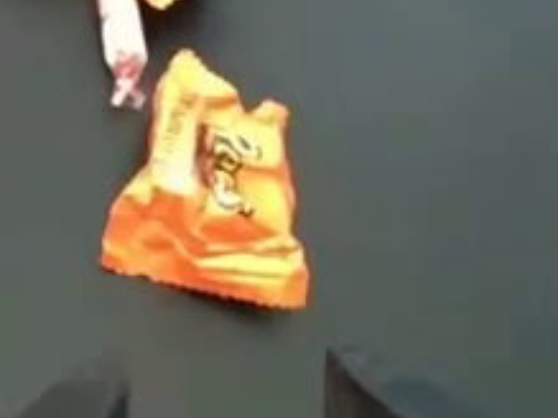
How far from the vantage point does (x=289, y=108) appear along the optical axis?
273mm

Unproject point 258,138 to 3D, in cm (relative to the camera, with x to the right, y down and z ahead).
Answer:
(-0.7, -2.0, 23.5)

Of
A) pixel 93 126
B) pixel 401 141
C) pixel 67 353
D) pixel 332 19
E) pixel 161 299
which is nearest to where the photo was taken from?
pixel 67 353

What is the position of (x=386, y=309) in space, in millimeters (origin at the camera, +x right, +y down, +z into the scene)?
(29, 28, 235)

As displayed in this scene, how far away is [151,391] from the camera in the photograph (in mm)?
189

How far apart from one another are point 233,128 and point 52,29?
0.224ft

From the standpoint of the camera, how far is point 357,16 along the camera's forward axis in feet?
1.060

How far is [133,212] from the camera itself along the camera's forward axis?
0.660ft

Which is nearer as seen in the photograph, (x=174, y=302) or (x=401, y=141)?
(x=174, y=302)

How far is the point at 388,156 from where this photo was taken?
0.910ft

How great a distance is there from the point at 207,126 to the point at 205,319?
53mm

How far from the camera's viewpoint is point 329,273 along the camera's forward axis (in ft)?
0.773

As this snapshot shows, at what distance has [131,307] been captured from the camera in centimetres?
20.1

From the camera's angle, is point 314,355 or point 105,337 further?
point 314,355

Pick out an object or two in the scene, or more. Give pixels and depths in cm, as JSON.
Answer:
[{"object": "red-orange candy", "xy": [210, 187], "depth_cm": 20.6}]

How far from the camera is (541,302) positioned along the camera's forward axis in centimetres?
26.3

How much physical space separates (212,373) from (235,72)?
0.113 meters
